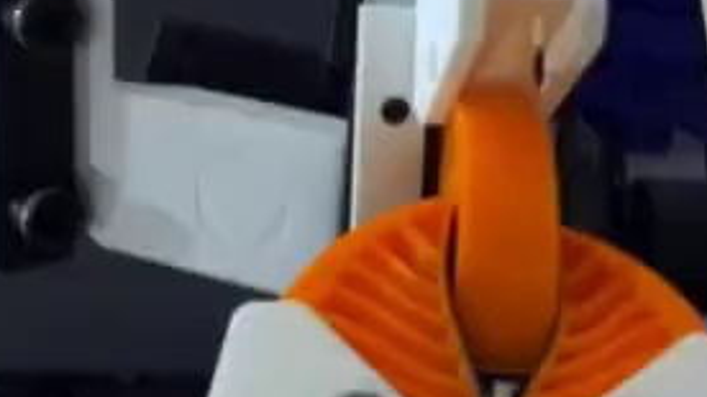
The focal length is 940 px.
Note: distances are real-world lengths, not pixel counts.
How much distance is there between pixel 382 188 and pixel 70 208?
4.63 inches

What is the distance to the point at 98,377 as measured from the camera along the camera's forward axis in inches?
85.43

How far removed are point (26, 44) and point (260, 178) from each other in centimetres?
7.9

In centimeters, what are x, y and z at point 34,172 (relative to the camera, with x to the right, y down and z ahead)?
(-10.1, -0.9, 31.4)

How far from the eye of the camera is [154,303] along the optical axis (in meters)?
2.612

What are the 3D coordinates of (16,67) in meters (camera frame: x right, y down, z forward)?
(-0.101, -0.040, 0.298)

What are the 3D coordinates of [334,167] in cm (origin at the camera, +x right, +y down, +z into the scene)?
(-0.5, -0.9, 28.0)

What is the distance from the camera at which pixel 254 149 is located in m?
0.292

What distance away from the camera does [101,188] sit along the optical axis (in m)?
0.317

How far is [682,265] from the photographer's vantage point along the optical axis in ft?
1.314

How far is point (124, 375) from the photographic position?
7.143 ft

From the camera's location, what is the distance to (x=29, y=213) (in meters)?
0.306

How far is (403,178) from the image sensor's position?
0.817 ft

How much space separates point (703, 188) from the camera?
417mm
